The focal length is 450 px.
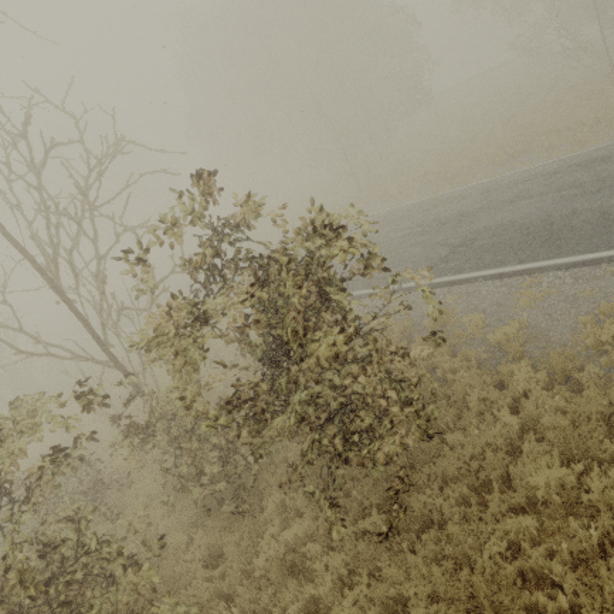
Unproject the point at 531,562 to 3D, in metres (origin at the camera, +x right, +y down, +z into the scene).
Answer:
(2.66, 2.97, 5.40)

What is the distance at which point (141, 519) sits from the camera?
7270 millimetres

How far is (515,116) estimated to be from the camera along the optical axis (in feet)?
74.8

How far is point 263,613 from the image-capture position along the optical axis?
724 cm

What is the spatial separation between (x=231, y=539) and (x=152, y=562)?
2.00 meters

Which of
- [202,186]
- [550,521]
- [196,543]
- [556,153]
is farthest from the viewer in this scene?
[556,153]

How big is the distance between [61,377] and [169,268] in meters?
15.3

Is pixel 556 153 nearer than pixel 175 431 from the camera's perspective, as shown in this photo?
No

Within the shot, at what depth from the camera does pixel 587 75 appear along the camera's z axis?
22003 millimetres

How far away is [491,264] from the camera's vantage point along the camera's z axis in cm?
1128

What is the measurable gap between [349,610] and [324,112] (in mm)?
23668

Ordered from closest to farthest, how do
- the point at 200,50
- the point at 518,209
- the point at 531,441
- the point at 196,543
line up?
the point at 531,441 < the point at 196,543 < the point at 518,209 < the point at 200,50

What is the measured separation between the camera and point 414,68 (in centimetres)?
3454

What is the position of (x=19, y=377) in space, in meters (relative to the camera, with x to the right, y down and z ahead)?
(-12.85, 3.01, 22.81)

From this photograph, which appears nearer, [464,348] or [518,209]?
[464,348]

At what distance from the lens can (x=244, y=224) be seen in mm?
5989

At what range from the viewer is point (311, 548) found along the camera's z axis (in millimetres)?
7316

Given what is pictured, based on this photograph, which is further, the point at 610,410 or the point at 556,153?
the point at 556,153
